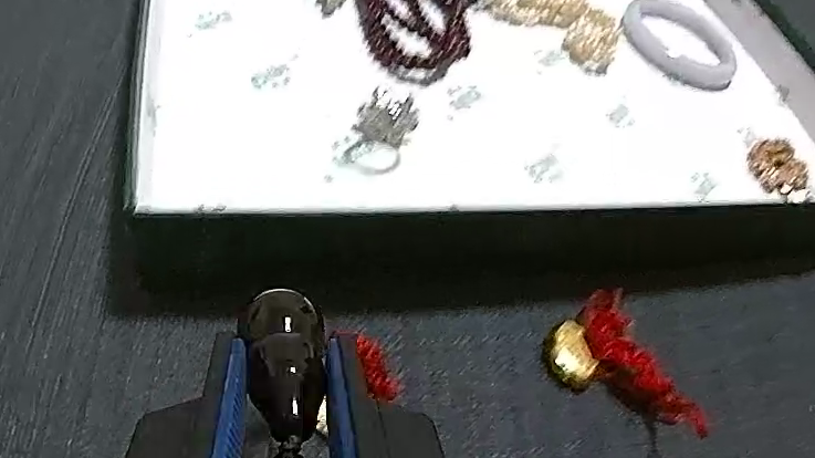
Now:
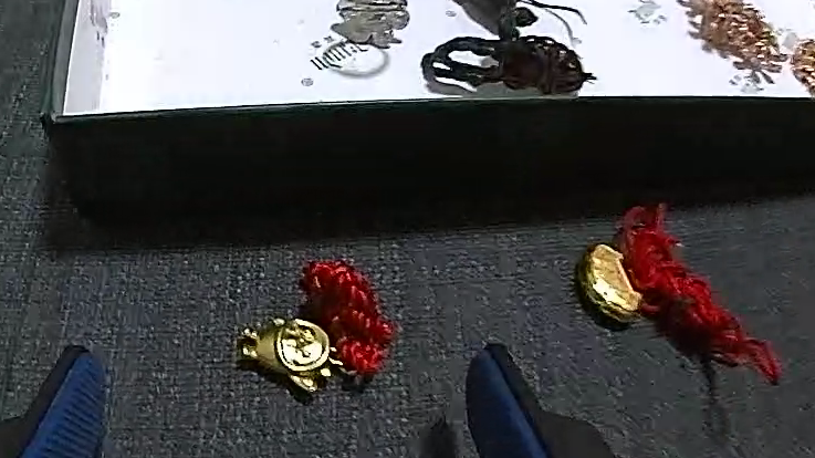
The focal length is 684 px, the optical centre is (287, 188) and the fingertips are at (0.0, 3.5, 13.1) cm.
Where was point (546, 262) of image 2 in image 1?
[521, 335]
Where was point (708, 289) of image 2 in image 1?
[653, 360]
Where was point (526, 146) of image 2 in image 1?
[513, 240]
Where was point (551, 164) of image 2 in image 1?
[531, 253]
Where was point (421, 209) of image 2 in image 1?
[420, 289]
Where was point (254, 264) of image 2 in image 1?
[284, 332]
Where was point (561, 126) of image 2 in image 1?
[544, 226]
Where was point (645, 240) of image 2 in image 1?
[602, 319]
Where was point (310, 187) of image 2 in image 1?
[334, 270]
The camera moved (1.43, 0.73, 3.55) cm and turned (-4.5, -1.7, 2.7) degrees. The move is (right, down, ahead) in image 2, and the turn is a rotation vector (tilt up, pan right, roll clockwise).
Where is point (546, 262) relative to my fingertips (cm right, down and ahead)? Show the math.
In image 1: (521, 335)
Lens distortion: small
Without the rotation = (521, 335) rotated by (4.5, 1.7, -2.7) degrees = (546, 269)
Shift in y = 269 − 262 = 7 px, too small to triangulate
Estimated depth ≈ 15.6 cm
Right of the camera ≈ 6.3 cm
Down from the camera ≈ 1.8 cm
Offset = (right, down, depth) − fingertips = (6.3, 1.8, 15.6) − (0.0, 3.5, 13.1) = (6.3, -1.7, 2.5) cm
Between the fingers? no
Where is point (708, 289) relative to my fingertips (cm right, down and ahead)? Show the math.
In image 1: (653, 360)
Lens distortion: too large to triangulate
Estimated depth ≈ 14.0 cm
Right of the camera ≈ 10.1 cm
Down from the camera ≈ 2.4 cm
Offset = (right, down, depth) − fingertips = (10.1, 2.4, 14.0) − (0.0, 3.5, 13.1) = (10.1, -1.1, 0.9) cm
Between the fingers? no
